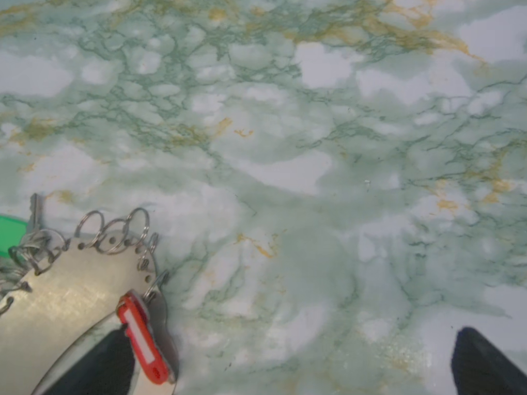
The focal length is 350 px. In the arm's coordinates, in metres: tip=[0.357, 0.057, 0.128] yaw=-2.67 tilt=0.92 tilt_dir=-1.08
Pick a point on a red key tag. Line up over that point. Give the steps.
Red key tag: at (134, 316)
Where the gripper would land: (291, 336)
Error right in the picture ~ -0.085 m
Error up in the picture ~ 0.009 m
Picture right, in the arm's axes = (cos(yaw), sin(yaw)) = (cos(-2.67), sin(-2.67)) = (-0.891, -0.454)
Picture up, in the arm's axes = (-sin(yaw), cos(yaw)) = (0.454, -0.891)
Move = error right * picture right + error up * picture up = -0.085 * (-0.891, -0.454) + 0.009 * (0.454, -0.891) = (0.080, 0.031) m
Target = tip + move = (0.357, 0.057) + (0.080, 0.031) = (0.437, 0.088) m
Distance to move = sqrt(0.080**2 + 0.031**2) = 0.086 m
Lined up before moving (within 0.02 m)? 0.086 >= 0.02, so no
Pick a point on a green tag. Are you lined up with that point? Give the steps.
Green tag: at (0, 232)
Where the gripper would land: (291, 336)
Error right in the picture ~ -0.192 m
Error up in the picture ~ 0.057 m
Picture right, in the arm's axes = (cos(yaw), sin(yaw)) = (cos(-2.67), sin(-2.67)) = (-0.891, -0.454)
Picture up, in the arm's axes = (-sin(yaw), cos(yaw)) = (0.454, -0.891)
Move = error right * picture right + error up * picture up = -0.192 * (-0.891, -0.454) + 0.057 * (0.454, -0.891) = (0.197, 0.036) m
Target = tip + move = (0.357, 0.057) + (0.197, 0.036) = (0.554, 0.093) m
Distance to move = sqrt(0.197**2 + 0.036**2) = 0.200 m
Lined up (within 0.02 m)? 0.200 >= 0.02, so no
